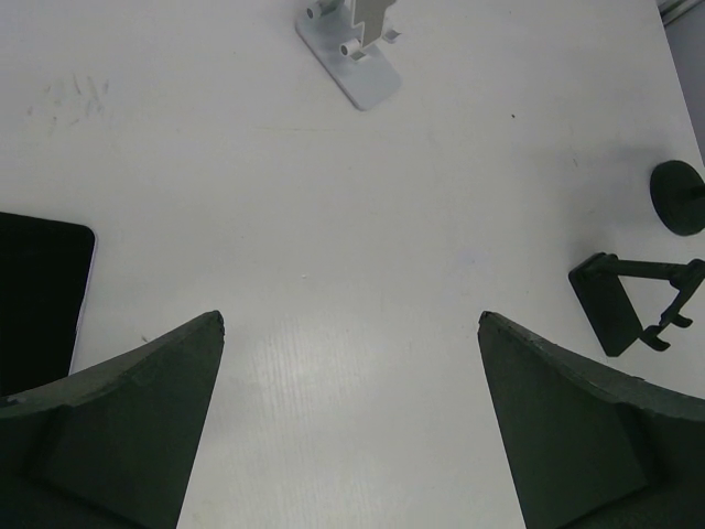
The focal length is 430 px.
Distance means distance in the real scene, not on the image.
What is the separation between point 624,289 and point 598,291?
0.046 metres

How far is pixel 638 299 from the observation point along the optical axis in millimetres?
548

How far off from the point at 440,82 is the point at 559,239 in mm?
230

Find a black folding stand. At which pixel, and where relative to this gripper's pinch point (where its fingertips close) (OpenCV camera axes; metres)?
(628, 309), offset (0.337, 0.029, 0.376)

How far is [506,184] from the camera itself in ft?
1.620

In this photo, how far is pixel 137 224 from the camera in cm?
33.3

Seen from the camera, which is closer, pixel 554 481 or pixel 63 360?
pixel 554 481

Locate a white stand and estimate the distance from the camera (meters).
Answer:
[358,50], 0.399 meters

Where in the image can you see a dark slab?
(39, 293)

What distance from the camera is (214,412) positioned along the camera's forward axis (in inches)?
12.99

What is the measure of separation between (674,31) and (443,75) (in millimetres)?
547

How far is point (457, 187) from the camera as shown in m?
0.465

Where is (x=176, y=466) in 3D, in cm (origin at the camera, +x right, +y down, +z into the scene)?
(-4.6, 5.1, 11.1)

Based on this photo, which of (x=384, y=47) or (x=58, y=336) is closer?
(x=58, y=336)

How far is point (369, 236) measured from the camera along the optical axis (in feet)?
1.352

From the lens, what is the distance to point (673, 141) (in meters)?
0.646

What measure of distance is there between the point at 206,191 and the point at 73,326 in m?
0.142

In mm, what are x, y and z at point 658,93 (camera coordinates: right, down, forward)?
(465, -273, 655)

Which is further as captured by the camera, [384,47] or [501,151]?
[501,151]

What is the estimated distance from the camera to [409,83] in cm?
46.6
